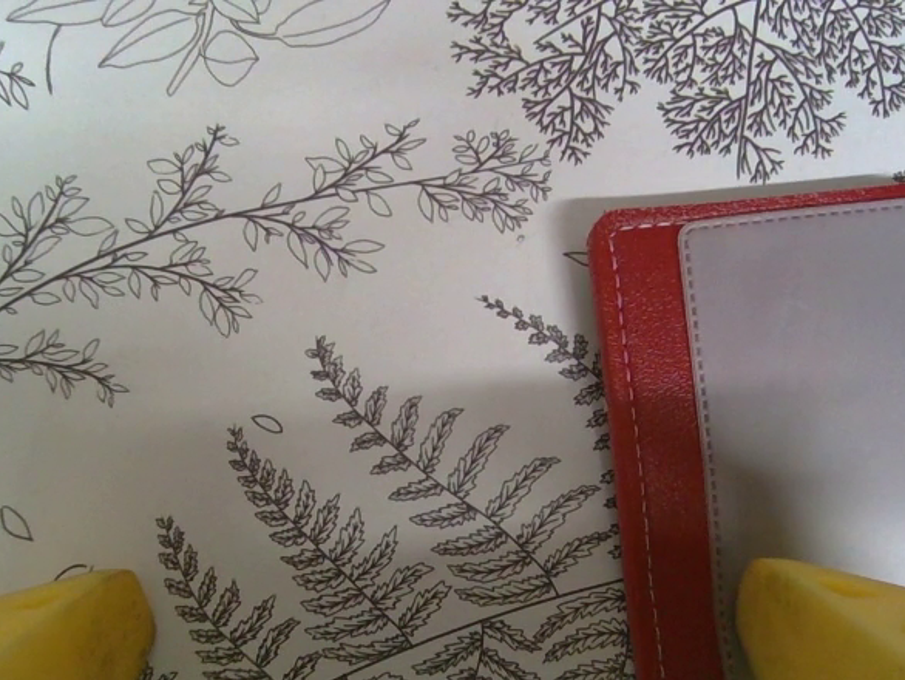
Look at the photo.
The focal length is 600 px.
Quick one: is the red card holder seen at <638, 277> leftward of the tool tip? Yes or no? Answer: No.
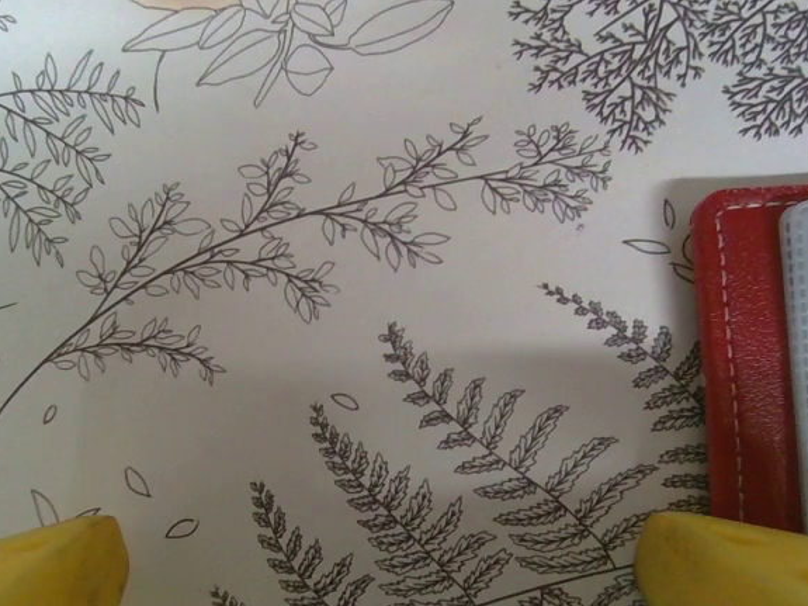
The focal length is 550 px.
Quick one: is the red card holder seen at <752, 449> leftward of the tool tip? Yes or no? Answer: No.
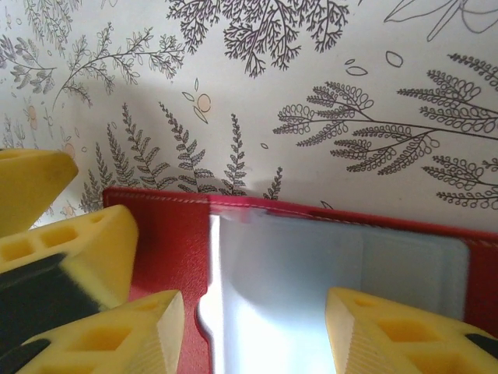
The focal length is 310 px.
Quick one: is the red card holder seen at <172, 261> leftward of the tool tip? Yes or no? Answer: Yes.
